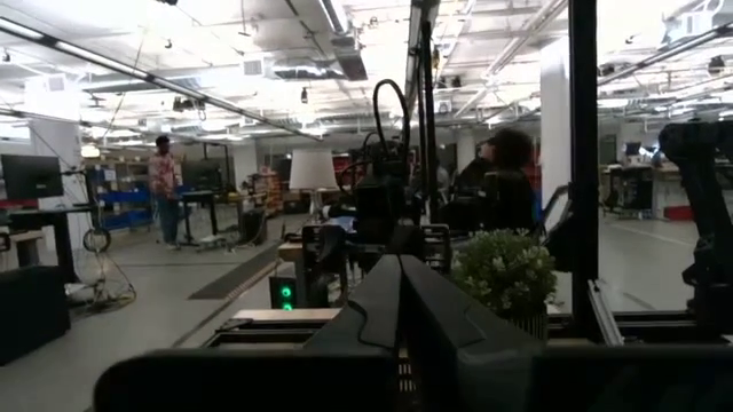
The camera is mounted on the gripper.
I need the depth offset of the surface at <644, 270> relative to the surface at <18, 282>, please. I need it in m. Leave out the unit. Answer: 0.71
Is the surface at <95, 38> at a shallower depth than the surface at <184, 205>? Write 1 for yes and 0 for no. Answer: 1
Is the surface at <551, 90> farther from the camera than the surface at <165, 174>? Write 1 for yes and 0 for no. Answer: 0
